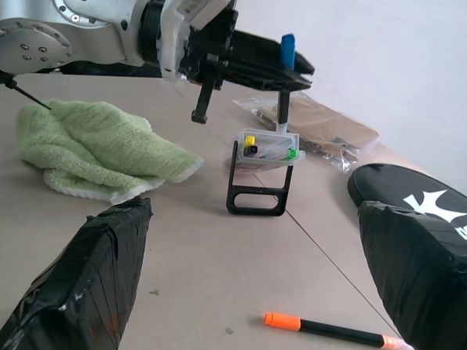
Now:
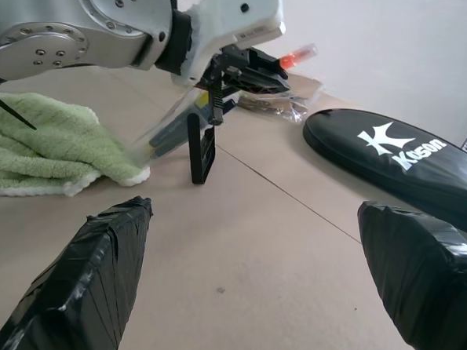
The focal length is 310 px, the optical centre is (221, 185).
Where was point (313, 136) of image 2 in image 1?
[357, 189]
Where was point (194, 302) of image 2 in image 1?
[202, 336]
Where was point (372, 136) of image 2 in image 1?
[419, 203]
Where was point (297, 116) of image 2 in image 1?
[345, 164]
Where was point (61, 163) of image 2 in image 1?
[113, 174]
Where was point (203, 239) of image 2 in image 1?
[224, 275]
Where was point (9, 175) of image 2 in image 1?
[69, 175]
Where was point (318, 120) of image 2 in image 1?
[365, 173]
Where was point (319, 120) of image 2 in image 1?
[367, 173]
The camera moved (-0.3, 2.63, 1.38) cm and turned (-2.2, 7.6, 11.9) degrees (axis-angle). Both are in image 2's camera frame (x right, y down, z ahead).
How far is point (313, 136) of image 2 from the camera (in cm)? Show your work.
Same point in image 1: (357, 189)
Lens distortion: small
With the camera's turn undone = (357, 189) rotated by (2.2, -7.6, -11.9) degrees = (308, 155)
Disparity in y = 155 - 136 = 19 px
Pixels from centre = 155 - 185 = -30 px
Depth = (focal length * move down - pixels from centre * move ahead) / disparity = (310 * 2.63 - (-30) * 1.38) / 19 = (815.3 - (-41.4)) / 19 = 856.7 / 19 = 45.1 cm
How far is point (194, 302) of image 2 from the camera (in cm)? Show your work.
Same point in image 1: (202, 336)
Lens distortion: small
With the camera's turn undone = (202, 336) rotated by (2.2, -7.6, -11.9) degrees = (192, 328)
Disparity in y = 328 - 302 = 26 px
Pixels from centre = 328 - 185 = 143 px
Depth = (focal length * move down - pixels from centre * move ahead) / disparity = (310 * 2.63 - 143 * 1.38) / 26 = (815.3 - 197.34) / 26 = 617.96 / 26 = 23.8 cm
